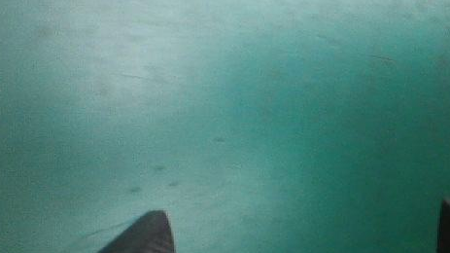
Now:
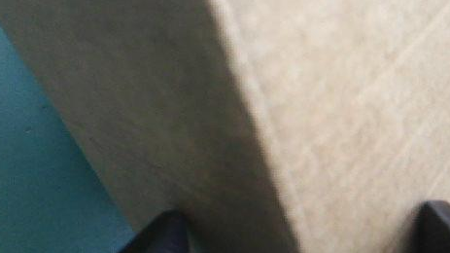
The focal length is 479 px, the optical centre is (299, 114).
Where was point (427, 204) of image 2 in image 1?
on the gripper
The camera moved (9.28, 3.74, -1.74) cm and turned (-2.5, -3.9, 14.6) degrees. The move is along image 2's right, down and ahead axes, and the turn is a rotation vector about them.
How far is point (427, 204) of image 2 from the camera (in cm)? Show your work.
Match in image 1: it moves with the camera, so can't triangulate
Depth: about 11.4 cm
